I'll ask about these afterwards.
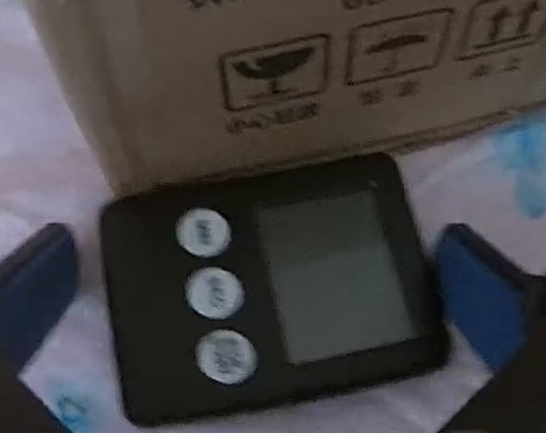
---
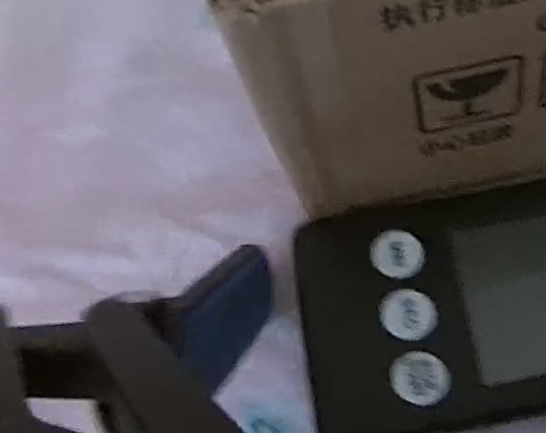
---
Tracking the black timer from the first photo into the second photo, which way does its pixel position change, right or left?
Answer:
right
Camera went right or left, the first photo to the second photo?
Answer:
left
